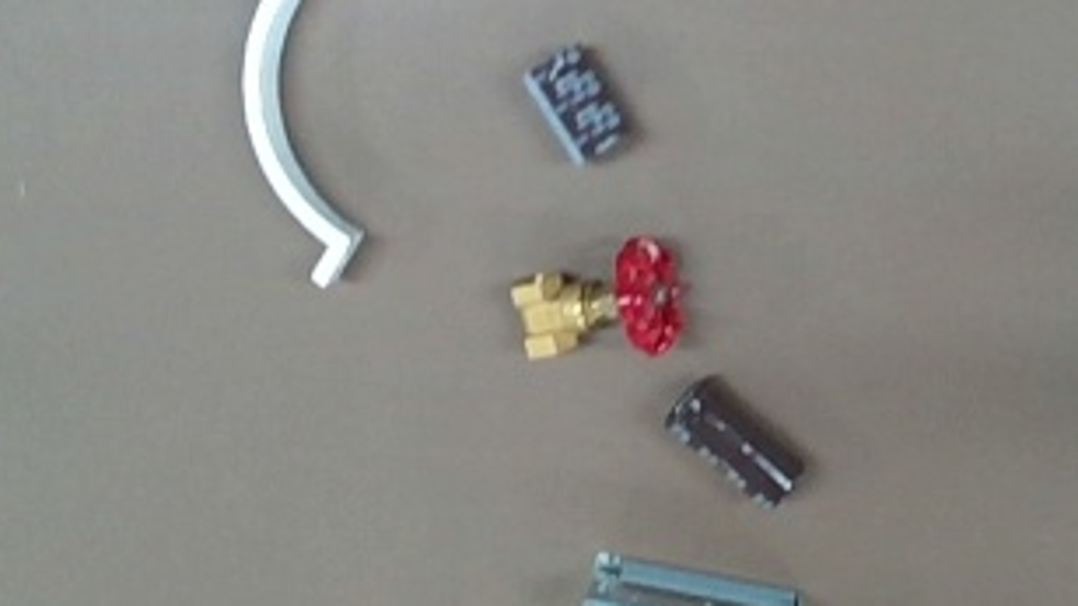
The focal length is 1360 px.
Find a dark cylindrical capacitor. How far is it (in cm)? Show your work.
Pixel: (733, 443)
Edge pixels: (681, 394), (790, 492)
Size in the image = sqrt((790 - 681)**2 + (492 - 394)**2) = 147 px
Real size ~ 6.6 cm
Depth = focal length * real size / size in the image = 1360 * 6.6 / 147 = 61.1 cm
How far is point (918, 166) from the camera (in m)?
0.61
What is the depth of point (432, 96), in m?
0.62
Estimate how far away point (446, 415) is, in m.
0.64
